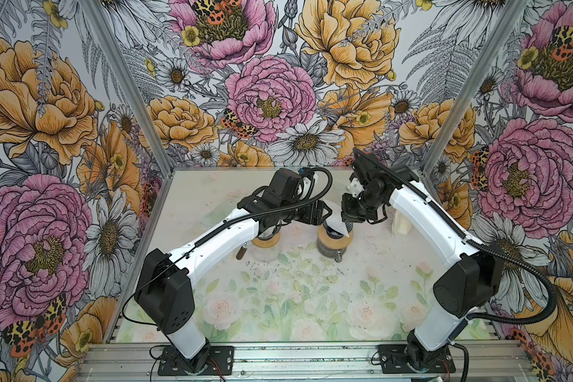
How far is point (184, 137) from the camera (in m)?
1.148
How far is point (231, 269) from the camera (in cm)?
94.2
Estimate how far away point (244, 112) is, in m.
1.060
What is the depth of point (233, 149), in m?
1.199
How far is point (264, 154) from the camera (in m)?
1.225
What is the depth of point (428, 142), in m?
1.178
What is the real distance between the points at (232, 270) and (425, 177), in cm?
95.5
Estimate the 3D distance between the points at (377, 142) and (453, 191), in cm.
36.2
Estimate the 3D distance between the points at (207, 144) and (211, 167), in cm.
13.9
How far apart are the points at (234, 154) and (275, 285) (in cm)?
61.6
